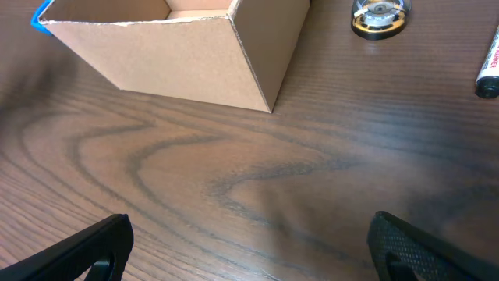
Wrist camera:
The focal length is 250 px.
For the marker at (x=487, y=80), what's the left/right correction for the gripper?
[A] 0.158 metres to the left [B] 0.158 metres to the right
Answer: [B]
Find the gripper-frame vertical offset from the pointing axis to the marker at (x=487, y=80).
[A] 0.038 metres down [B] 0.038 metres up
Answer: [B]
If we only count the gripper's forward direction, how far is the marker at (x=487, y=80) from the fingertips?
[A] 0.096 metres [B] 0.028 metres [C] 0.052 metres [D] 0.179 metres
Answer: [A]
